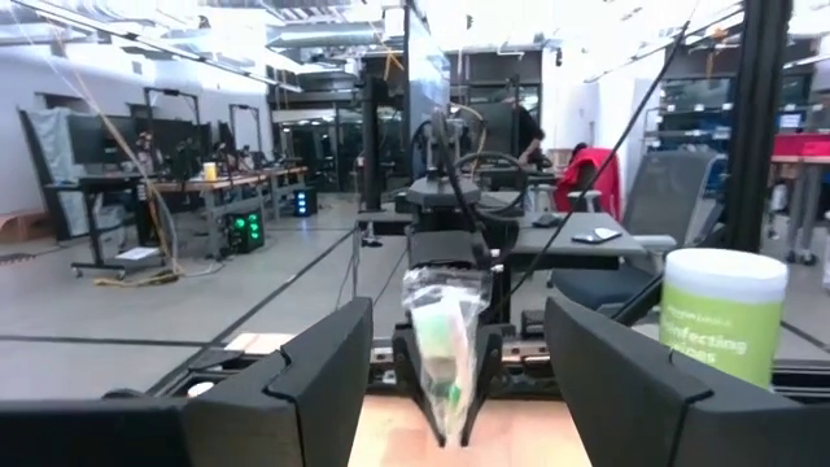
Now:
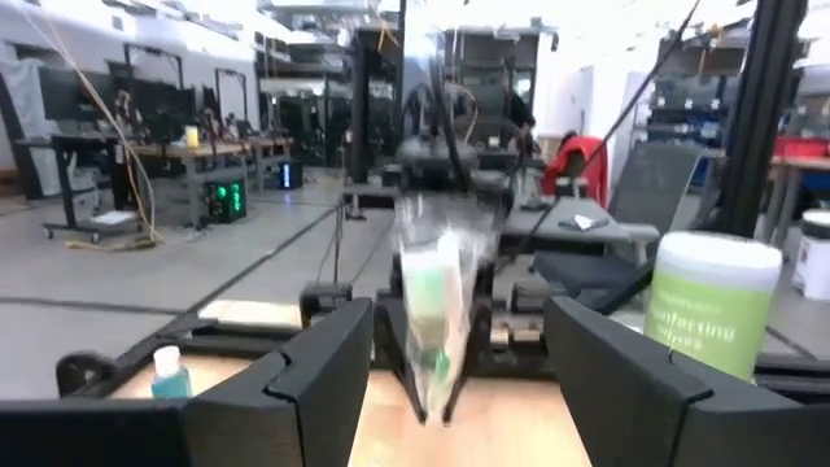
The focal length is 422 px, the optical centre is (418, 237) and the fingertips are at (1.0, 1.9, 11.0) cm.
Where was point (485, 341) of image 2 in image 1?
[498, 367]
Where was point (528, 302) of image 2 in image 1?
[537, 329]
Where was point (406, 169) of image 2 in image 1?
[416, 206]
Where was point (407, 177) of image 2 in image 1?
[417, 213]
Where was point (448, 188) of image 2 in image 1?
[455, 223]
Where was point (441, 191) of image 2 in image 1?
[448, 229]
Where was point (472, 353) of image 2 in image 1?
[485, 379]
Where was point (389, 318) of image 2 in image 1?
[407, 348]
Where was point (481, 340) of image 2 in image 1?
[494, 366]
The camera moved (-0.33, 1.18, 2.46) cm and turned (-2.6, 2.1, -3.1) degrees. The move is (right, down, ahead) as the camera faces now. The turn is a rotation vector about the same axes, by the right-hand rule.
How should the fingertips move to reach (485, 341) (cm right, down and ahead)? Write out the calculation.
In image 1: (498, 367)
Lens distortion: small
Without the rotation = (498, 367) rotated by (2.6, -2.1, 3.1) degrees = (475, 349)
Parallax in x = 475 − 485 = -10 px
Pixels from centre = 475 − 418 = 57 px
Depth = (focal length × move right − pixels from centre × move ahead) ÷ parallax = (422 × (-0.33) − 57 × 2.46) ÷ (-10) = (-139.26 − 140.22) ÷ (-10) = -279.48 ÷ (-10) = 27.9 cm
Right of the camera = (x − centre x) × depth ÷ focal length = (485 − 418) × 27.9 ÷ 422 = 4.4 cm
Down from the camera = (y − centre y) × depth ÷ focal length = (341 − 237) × 27.9 ÷ 422 = 6.9 cm
From the fingertips = (right, down, depth) − fingertips = (4.4, 6.9, 27.9) − (1.0, 1.9, 11.0) = (3.4, 5.0, 16.9) cm
Between the fingers? no
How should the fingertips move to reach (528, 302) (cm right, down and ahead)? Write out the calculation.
In image 1: (537, 329)
Lens distortion: small
Without the rotation = (537, 329) rotated by (2.6, -2.1, 3.1) degrees = (515, 314)
Parallax in x = 515 − 528 = -13 px
Pixels from centre = 515 − 418 = 97 px
Depth = (focal length × move right − pixels from centre × move ahead) ÷ parallax = (422 × (-0.33) − 97 × 2.46) ÷ (-13) = (-139.26 − 238.62) ÷ (-13) = -377.88 ÷ (-13) = 29.1 cm
Right of the camera = (x − centre x) × depth ÷ focal length = (528 − 418) × 29.1 ÷ 422 = 7.6 cm
Down from the camera = (y − centre y) × depth ÷ focal length = (302 − 237) × 29.1 ÷ 422 = 4.5 cm
From the fingertips = (right, down, depth) − fingertips = (7.6, 4.5, 29.1) − (1.0, 1.9, 11.0) = (6.6, 2.6, 18.1) cm
Between the fingers? no
